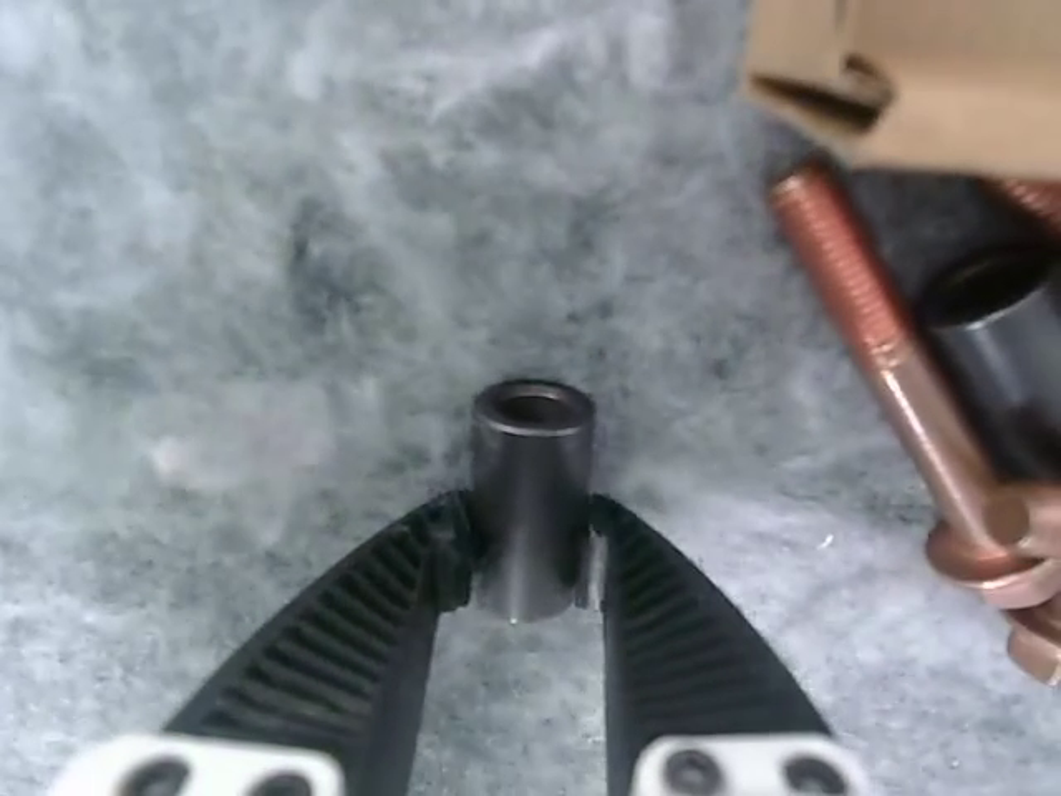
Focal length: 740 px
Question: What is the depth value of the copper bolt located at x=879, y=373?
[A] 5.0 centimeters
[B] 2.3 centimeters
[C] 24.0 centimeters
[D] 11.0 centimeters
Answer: [D]

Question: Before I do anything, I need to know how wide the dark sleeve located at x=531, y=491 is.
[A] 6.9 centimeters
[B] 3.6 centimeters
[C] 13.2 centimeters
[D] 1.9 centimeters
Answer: [D]

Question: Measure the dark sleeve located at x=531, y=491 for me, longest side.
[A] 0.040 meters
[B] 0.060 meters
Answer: [A]

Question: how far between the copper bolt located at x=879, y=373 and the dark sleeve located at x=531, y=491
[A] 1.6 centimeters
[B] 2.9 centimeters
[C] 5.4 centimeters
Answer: [C]

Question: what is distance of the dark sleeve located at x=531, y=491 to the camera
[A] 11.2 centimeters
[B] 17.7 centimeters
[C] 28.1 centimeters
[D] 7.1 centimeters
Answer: [A]

